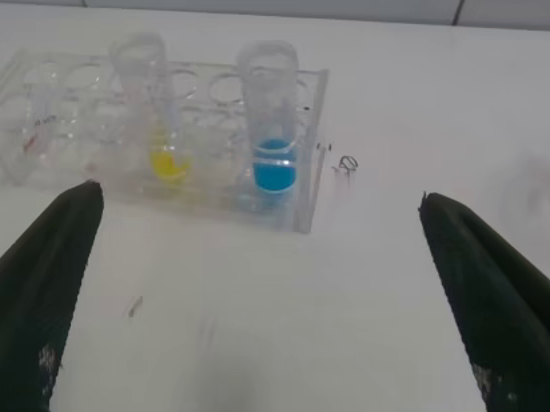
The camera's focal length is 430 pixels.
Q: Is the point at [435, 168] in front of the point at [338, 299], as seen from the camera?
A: nope
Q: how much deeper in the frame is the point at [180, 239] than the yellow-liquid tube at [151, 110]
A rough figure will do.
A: 4 cm
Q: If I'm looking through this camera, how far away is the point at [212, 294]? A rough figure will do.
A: 28 cm
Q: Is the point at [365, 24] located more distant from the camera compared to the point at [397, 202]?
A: yep
